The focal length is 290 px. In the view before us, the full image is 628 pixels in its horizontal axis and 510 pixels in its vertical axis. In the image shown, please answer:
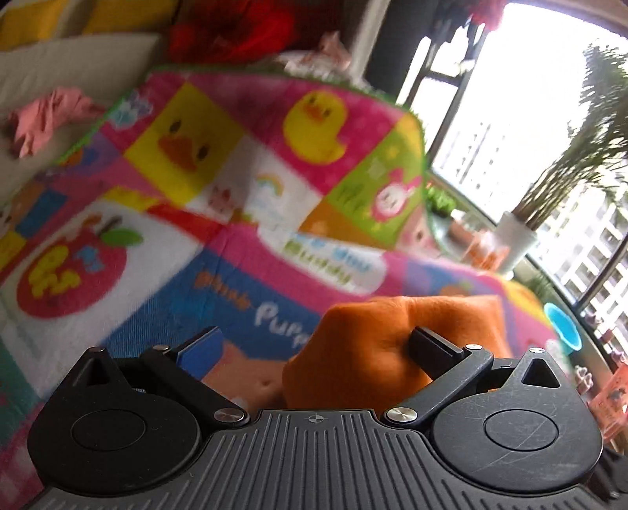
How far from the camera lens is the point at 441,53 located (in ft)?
7.547

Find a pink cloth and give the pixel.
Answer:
[47, 118]

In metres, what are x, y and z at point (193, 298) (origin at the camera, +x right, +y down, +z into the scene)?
(-0.097, 0.031, 0.220)

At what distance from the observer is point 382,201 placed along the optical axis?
58.4cm

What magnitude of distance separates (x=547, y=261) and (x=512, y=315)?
1938 millimetres

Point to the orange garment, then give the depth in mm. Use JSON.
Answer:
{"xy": [361, 353], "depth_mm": 120}

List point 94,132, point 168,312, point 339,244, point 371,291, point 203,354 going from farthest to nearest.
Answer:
point 94,132
point 339,244
point 371,291
point 168,312
point 203,354

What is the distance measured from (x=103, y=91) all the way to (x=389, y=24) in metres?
1.002

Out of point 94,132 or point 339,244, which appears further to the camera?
point 94,132

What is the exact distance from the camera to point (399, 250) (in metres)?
0.610

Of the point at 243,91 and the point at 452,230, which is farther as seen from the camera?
the point at 452,230

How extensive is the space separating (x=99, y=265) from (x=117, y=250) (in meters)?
0.024

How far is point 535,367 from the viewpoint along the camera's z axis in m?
0.076

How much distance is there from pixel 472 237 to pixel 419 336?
1.956 m

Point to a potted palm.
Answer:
(569, 184)

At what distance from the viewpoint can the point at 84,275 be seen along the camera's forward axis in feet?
0.623

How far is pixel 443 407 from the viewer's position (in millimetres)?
67

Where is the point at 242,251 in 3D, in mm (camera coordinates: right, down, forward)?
(-69, -8, 276)

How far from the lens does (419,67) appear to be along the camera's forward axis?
2.635m

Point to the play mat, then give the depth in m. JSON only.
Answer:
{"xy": [220, 196], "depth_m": 0.504}

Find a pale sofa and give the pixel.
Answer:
(79,71)

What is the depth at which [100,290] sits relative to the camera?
187 millimetres
